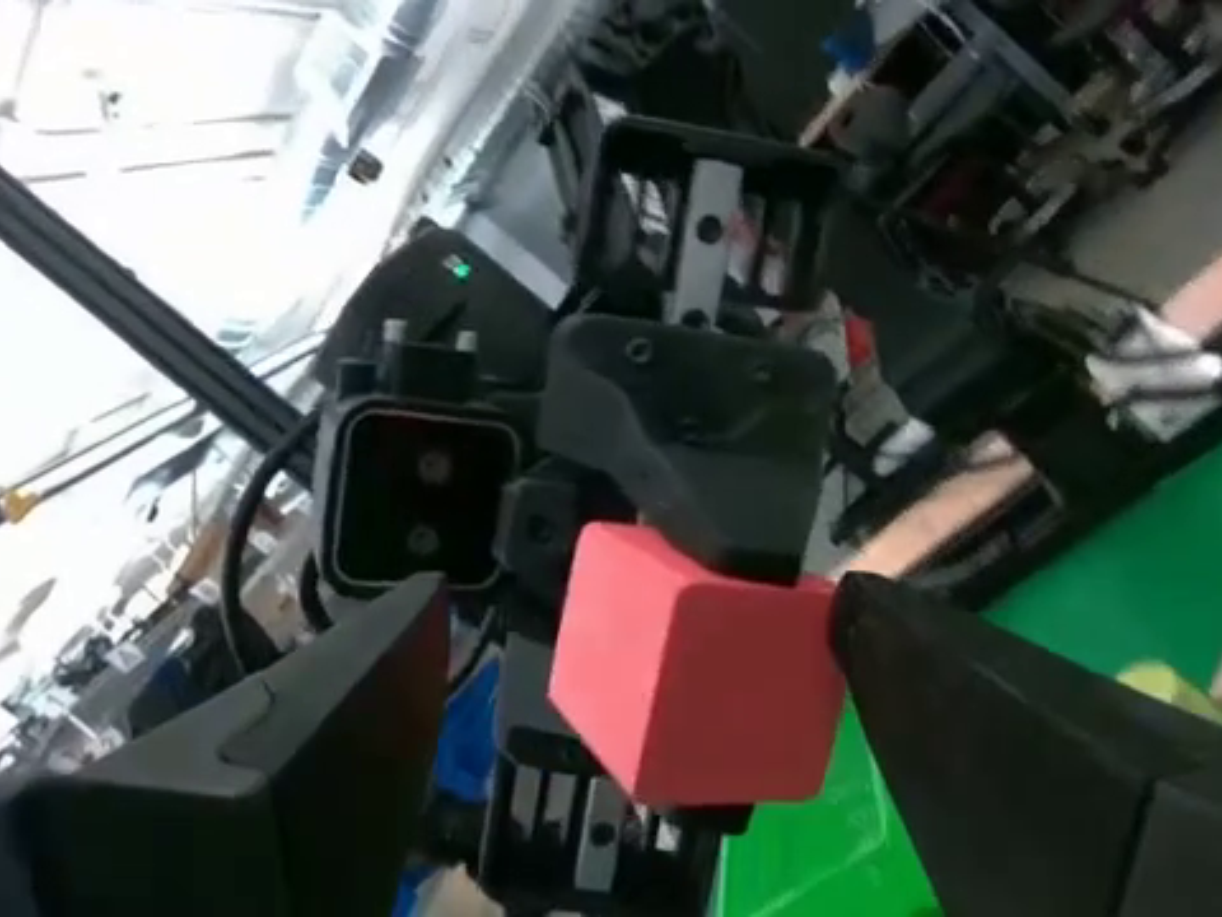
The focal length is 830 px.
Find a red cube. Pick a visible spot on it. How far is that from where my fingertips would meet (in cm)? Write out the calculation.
Where the fingertips would meet: pixel (644, 604), depth ≈ 10.9 cm
Red cube: pixel (693, 655), depth ≈ 10.3 cm
Ahead = object depth - fingertip depth = 10.3 - 10.9 = -0.6 cm
Right of the fingertips ≈ 0.6 cm
Down from the fingertips ≈ 0.6 cm
Straight-line distance = √(ahead² + right² + down²) = √((-0.6)² + 0.6² + 0.6²) = 1.0 cm
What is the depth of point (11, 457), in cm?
305.6
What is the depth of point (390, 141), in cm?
343.4
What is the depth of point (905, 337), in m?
0.48
